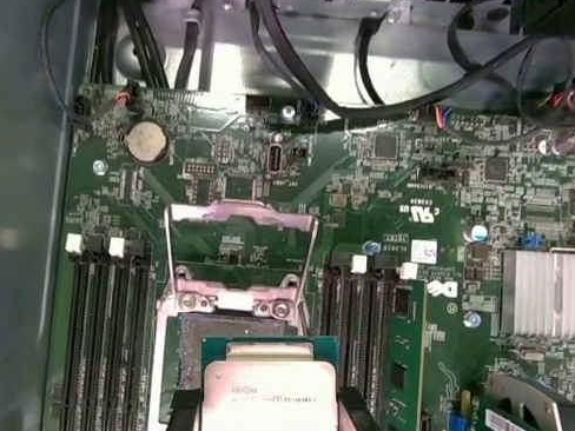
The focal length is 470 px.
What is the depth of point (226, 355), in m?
0.150
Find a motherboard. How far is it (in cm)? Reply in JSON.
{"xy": [457, 265], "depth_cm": 23.8}
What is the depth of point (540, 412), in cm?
17.4
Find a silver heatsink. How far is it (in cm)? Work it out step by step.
Location: (552, 289)
Opposite edges: (550, 336), (554, 253)
Apparent size = sqrt((554 - 550)**2 + (336 - 253)**2) = 83 px
Physical size ~ 4.0 cm
Distance = focal length * physical size / apparent size = 470 * 4.0 / 83 = 22.7 cm
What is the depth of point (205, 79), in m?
0.260
